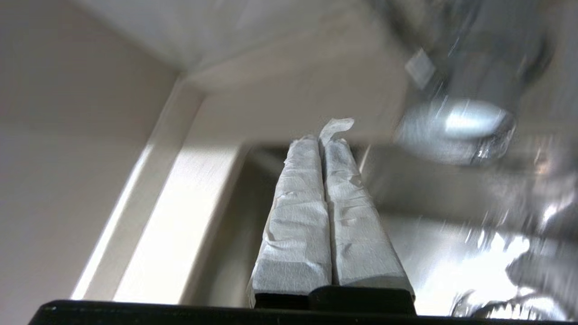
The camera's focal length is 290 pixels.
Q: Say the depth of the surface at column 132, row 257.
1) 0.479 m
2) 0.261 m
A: 1
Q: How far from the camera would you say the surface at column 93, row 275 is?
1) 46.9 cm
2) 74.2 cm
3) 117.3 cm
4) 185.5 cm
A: 1
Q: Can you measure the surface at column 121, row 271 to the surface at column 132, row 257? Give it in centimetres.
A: 2.6 cm.
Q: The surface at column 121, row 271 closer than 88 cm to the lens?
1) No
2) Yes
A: 2
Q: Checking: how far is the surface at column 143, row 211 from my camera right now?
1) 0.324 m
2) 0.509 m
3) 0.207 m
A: 2
